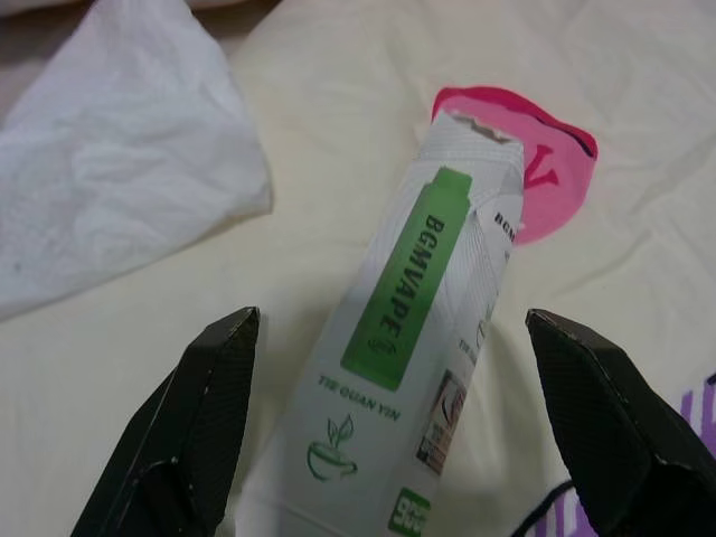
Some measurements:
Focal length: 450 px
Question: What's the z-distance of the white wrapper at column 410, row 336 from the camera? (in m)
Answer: 0.11 m

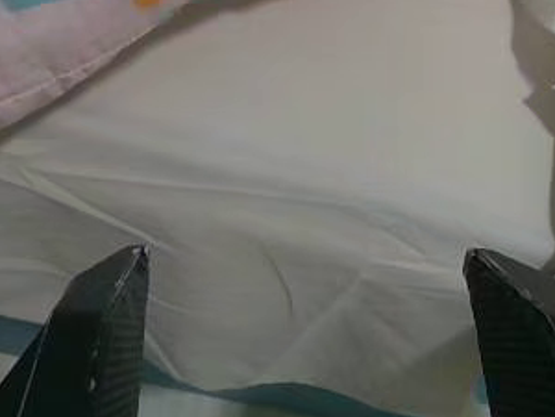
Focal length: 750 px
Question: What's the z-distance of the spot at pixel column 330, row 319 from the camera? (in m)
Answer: 0.42 m

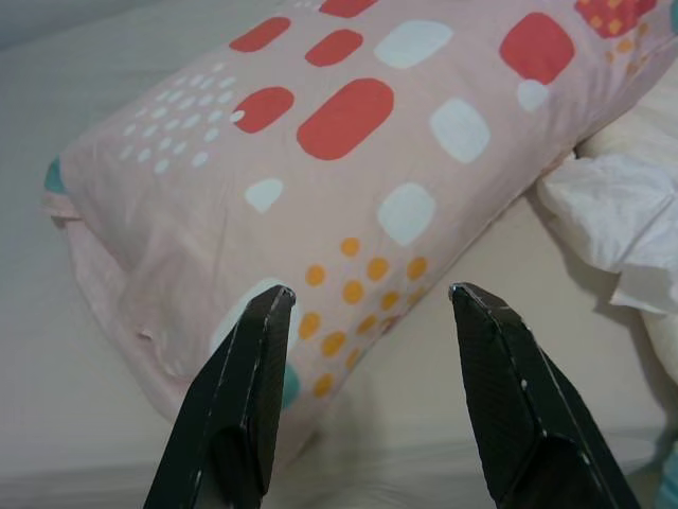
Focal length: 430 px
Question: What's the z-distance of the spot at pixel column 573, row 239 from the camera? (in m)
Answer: 0.35 m

